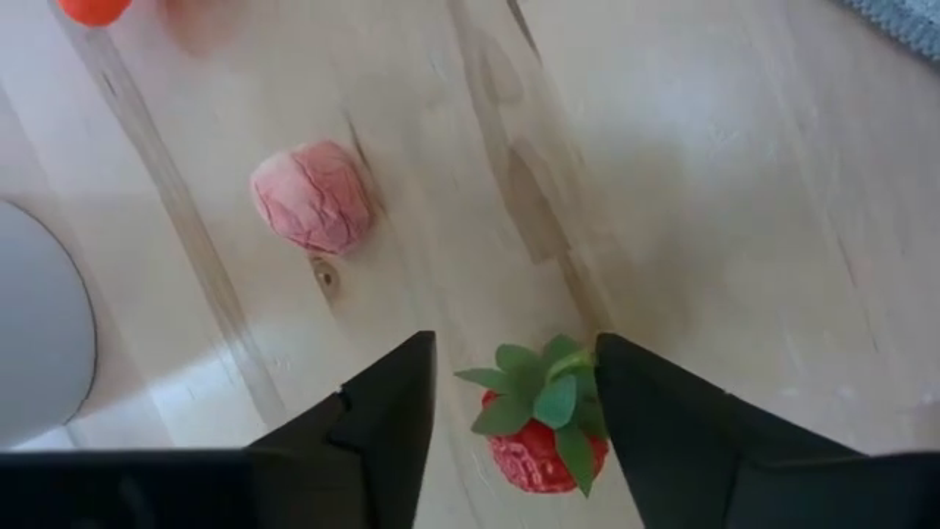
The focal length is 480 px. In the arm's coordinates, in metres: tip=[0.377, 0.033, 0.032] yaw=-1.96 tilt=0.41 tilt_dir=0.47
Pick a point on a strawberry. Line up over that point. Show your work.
Strawberry: at (539, 420)
Where the gripper would land: (537, 330)
Gap right in the picture ≈ 0.006 m
Gap up in the picture ≈ -0.015 m
Picture right, in the arm's axes = (cos(yaw), sin(yaw)) = (cos(-1.96), sin(-1.96)) = (-0.379, -0.925)
Picture up, in the arm's axes = (-sin(yaw), cos(yaw)) = (0.925, -0.379)
Move = gap right × picture right + gap up × picture up = 0.006 × (-0.379, -0.925) + (-0.015) × (0.925, -0.379) = (-0.016, 0.000) m
Target = tip + move = (0.377, 0.033) + (-0.016, 0.000) = (0.361, 0.033) m
Distance to move = √((-0.016)² + 0.000²) = 0.016 m
Lined up to begin with (within 0.02 m)? 0.016 < 0.02, so yes
